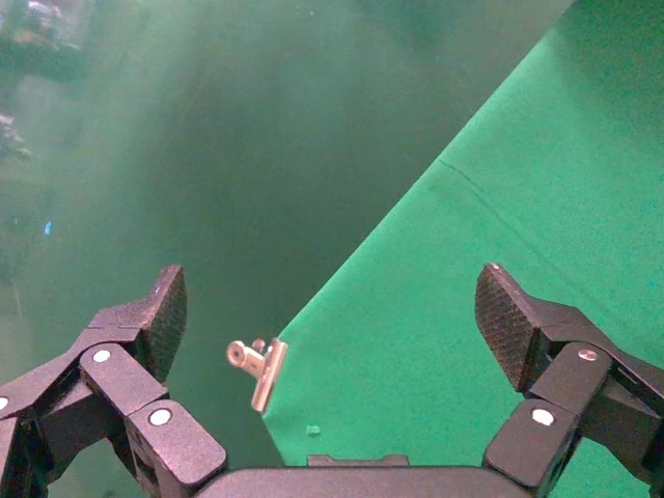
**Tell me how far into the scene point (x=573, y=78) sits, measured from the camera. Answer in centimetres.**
Approximately 30.7 centimetres.

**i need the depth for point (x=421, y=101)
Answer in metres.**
Roughly 0.382 metres from the viewpoint.

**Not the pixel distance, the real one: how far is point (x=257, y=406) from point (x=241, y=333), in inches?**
I'd say 3.1 inches.

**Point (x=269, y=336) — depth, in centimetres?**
46.0 centimetres or so.

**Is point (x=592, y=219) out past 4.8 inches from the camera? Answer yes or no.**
yes

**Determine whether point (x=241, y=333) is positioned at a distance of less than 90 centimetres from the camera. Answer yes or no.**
yes

